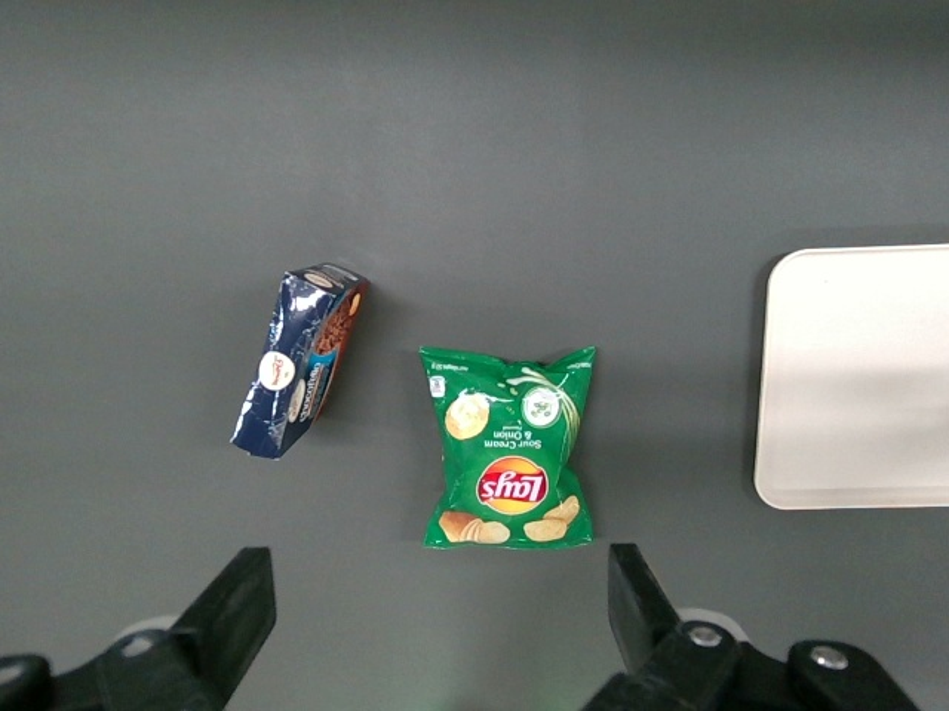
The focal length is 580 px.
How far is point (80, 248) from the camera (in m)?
0.532
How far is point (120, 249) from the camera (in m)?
0.532
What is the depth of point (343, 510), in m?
0.592
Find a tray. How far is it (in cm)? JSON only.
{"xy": [854, 369], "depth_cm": 55.2}
